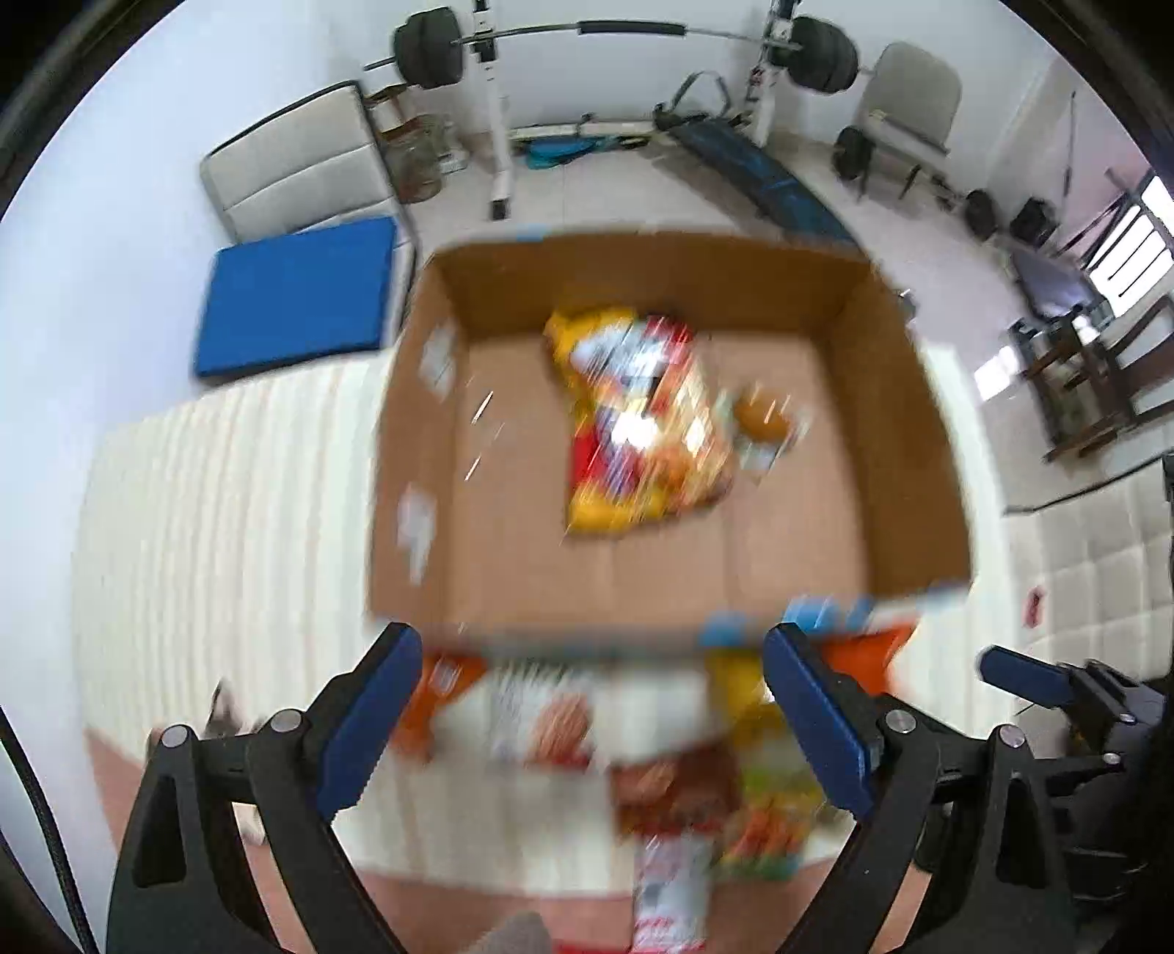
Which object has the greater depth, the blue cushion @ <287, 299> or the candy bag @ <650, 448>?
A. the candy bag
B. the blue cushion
B.
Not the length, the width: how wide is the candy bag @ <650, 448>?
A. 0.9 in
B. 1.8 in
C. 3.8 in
C.
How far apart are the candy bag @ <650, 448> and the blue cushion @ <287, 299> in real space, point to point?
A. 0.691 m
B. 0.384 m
A.
